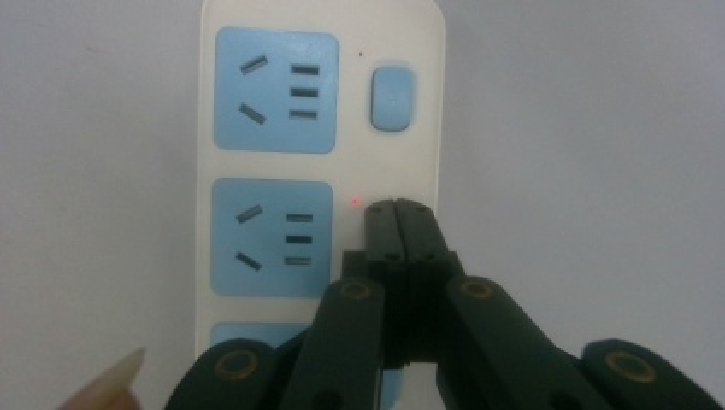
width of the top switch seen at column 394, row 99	0.5 inches
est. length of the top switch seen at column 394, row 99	0.7 inches
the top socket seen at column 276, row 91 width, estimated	1.3 inches
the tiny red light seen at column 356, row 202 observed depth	4.3 inches
